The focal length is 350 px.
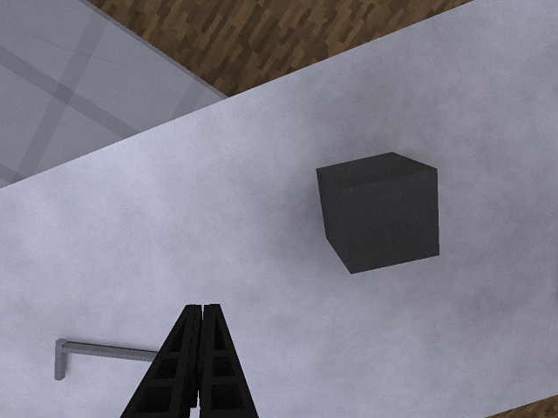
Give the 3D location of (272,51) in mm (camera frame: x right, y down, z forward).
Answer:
(-21, -463, 1023)

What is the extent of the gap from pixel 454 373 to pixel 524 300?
7.1 centimetres

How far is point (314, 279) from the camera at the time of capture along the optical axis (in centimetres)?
22.5

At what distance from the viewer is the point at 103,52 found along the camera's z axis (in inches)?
6.55

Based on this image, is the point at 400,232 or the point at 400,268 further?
the point at 400,268

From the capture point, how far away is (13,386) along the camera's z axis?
219mm

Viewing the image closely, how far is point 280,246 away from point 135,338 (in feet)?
0.374

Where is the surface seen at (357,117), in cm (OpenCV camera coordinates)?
(4.2, -5.0, 19.5)

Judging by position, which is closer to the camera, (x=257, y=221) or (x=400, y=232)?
(x=400, y=232)

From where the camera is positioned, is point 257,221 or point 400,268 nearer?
point 257,221

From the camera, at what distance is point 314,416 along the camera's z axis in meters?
0.265

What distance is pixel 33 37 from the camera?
15.9 centimetres

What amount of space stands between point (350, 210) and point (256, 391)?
0.164m

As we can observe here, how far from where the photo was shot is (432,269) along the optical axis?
0.235 meters

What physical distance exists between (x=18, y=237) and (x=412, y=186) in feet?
0.703

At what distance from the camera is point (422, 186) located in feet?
0.542

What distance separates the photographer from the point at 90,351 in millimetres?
212
